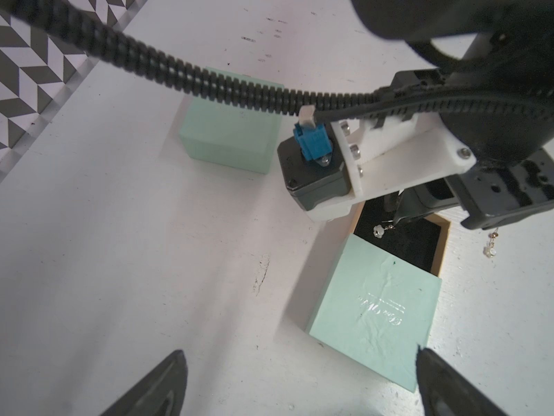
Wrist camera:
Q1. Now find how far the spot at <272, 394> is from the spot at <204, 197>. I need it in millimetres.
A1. Roughly 186 millimetres.

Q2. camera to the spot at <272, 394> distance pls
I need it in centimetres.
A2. The depth is 19.4 centimetres.

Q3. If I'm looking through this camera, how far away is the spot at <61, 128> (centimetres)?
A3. Somewhere near 28.4 centimetres.

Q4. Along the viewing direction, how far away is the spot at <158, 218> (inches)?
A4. Depth: 9.7 inches.

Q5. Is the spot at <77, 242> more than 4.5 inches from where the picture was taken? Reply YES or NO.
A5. YES

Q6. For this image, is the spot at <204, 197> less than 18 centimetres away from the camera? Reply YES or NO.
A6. NO

